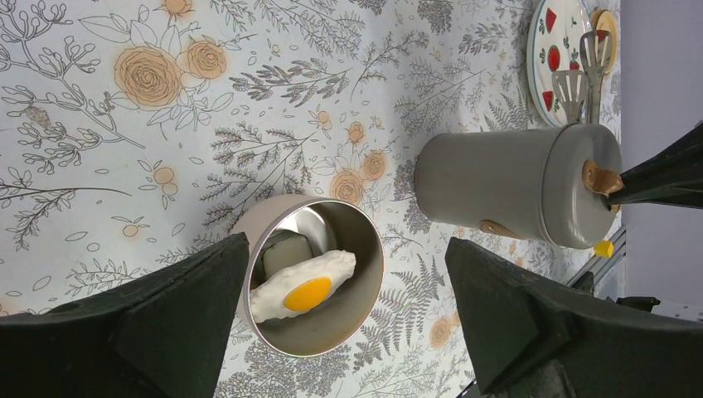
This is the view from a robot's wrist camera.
Q: Which is the more faraway one, the white plate @ 539,50 or the fried egg @ 302,283?
A: the white plate
Q: Which is the more faraway one, the spot at 554,376 or the spot at 356,335?
A: the spot at 356,335
Q: Which is the more faraway one, the spot at 414,107 or the spot at 283,225?
A: the spot at 414,107
